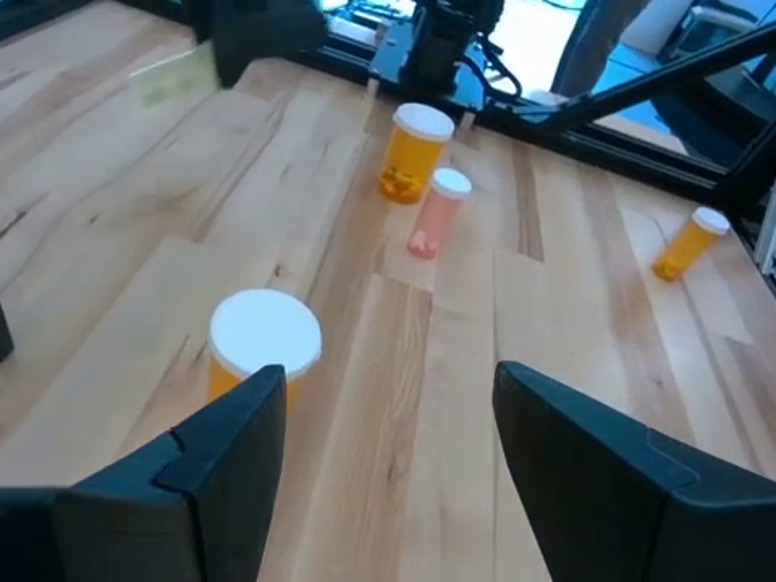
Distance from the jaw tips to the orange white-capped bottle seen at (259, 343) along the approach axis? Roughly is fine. In the pointing direction, the distance still to close between the jaws and the orange white-capped bottle seen at (259, 343) is 0.09 m.
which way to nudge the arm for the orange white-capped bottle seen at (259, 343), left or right The side of the gripper that the orange white-capped bottle seen at (259, 343) is on is the left.
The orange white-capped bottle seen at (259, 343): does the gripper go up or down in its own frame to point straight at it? In the gripper's frame, pointing straight at the orange white-capped bottle seen at (259, 343) requires the gripper to move down.
